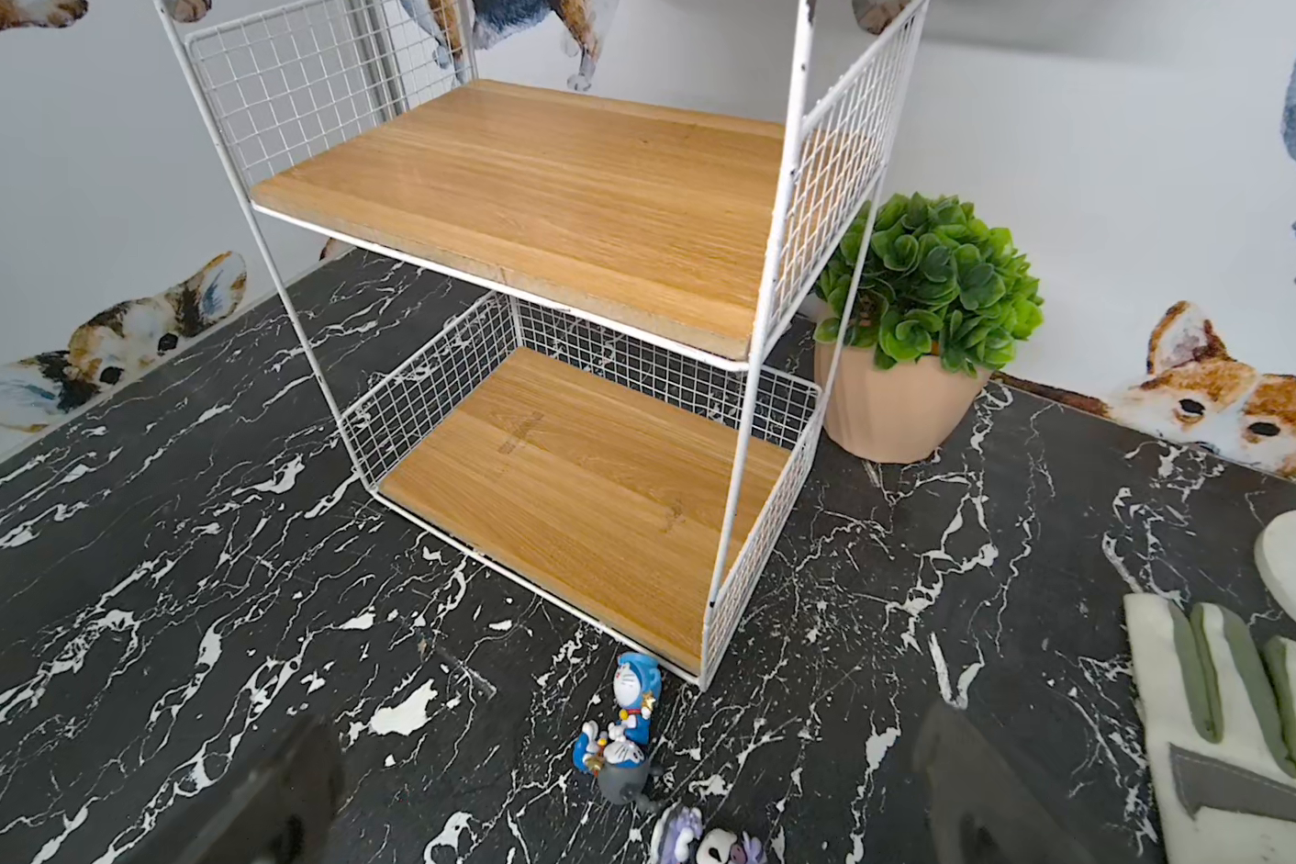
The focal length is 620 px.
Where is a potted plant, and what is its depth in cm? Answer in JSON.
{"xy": [948, 301], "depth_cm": 38.3}
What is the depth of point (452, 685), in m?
0.396
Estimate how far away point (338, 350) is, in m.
0.633
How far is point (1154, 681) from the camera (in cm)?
37.3
